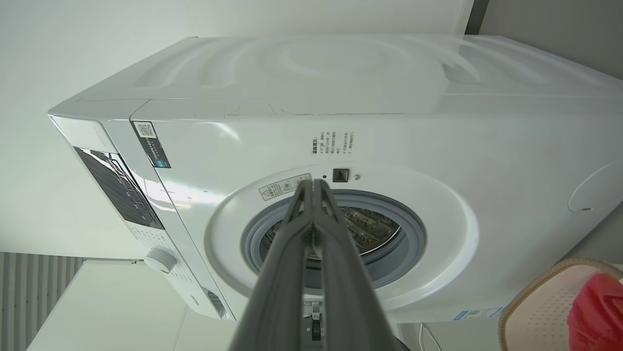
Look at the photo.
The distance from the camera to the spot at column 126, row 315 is 1.179 m.
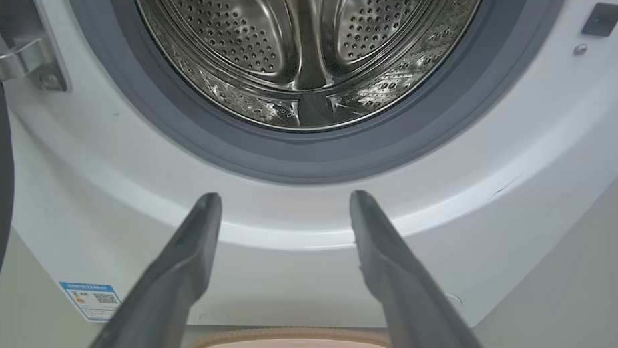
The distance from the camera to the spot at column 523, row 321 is 0.573 m.
